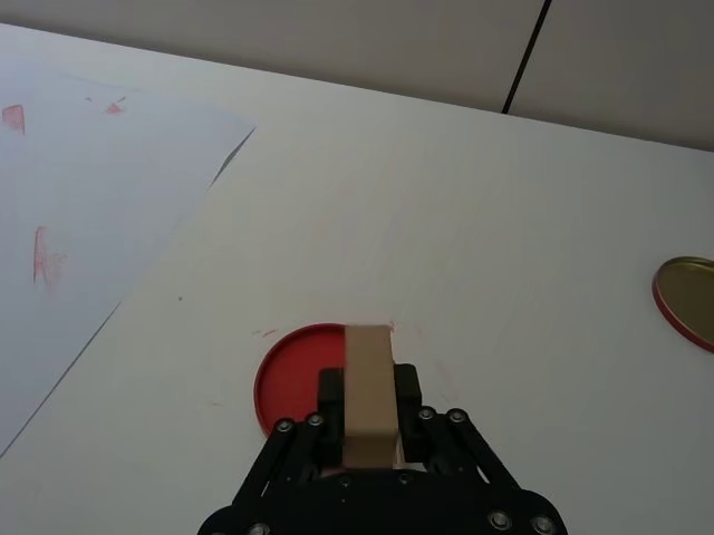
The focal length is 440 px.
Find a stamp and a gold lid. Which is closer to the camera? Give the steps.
Stamp: at (368, 392), depth ≈ 15.5 cm
Gold lid: at (686, 299), depth ≈ 24.2 cm
Compare the depths: 15.5 < 24.2
Answer: stamp
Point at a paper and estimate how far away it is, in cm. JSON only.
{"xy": [78, 201], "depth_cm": 25.5}
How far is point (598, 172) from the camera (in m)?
0.312
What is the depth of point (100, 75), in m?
0.327
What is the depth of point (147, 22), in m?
0.345
